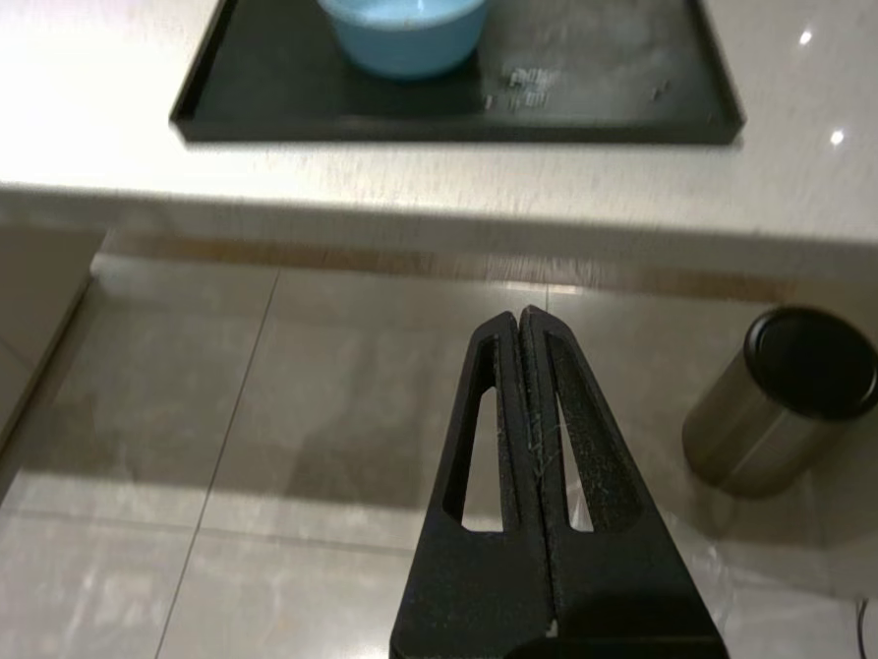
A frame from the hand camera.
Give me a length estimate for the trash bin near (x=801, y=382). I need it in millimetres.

357 mm

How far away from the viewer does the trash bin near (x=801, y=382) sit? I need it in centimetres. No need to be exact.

93 cm

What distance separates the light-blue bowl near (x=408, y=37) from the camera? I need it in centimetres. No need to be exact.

41 cm

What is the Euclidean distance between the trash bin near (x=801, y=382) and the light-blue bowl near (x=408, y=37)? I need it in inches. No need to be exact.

31 in

